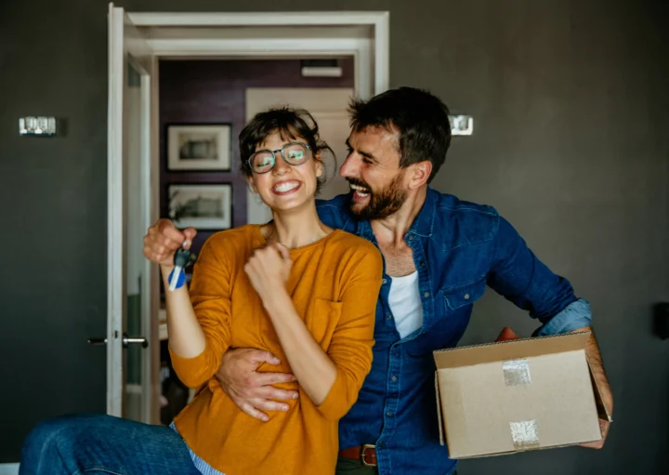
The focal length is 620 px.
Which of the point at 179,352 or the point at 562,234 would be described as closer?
the point at 179,352

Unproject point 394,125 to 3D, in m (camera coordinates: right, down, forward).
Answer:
(0.18, -0.34, 1.88)

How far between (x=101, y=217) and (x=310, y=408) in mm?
1947

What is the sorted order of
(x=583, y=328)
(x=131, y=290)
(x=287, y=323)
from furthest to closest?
(x=131, y=290), (x=583, y=328), (x=287, y=323)

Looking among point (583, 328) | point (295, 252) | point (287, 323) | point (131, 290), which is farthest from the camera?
point (131, 290)

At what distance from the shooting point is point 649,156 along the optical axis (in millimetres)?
2869

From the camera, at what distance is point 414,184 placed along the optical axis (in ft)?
6.10

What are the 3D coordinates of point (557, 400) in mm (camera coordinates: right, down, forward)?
(492, 358, 1370)

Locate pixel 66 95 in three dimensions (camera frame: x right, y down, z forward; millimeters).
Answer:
(-1225, -649, 2844)

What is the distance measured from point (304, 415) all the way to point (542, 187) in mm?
1980

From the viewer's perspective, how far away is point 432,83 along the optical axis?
9.28ft

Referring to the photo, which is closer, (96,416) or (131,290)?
(96,416)

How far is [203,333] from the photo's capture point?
126cm

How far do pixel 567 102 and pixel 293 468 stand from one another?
226 cm

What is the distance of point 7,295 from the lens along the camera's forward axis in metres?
2.87

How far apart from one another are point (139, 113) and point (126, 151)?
0.52m

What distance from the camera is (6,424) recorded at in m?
2.87

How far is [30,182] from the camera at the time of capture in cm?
286

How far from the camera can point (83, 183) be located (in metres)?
2.86

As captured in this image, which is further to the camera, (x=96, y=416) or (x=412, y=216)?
(x=412, y=216)

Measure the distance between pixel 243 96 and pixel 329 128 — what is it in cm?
94

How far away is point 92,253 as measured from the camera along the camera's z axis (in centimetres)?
287

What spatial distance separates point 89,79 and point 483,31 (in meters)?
1.81
